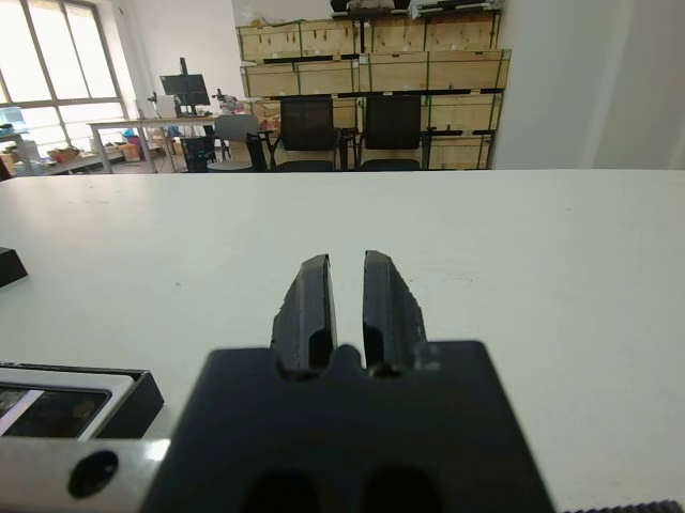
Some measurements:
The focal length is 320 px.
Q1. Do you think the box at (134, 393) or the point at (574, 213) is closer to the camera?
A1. box at (134, 393)

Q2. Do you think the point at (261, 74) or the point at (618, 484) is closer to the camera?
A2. point at (618, 484)

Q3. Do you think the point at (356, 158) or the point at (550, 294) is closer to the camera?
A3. point at (550, 294)

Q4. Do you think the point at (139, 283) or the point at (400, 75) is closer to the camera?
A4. point at (139, 283)

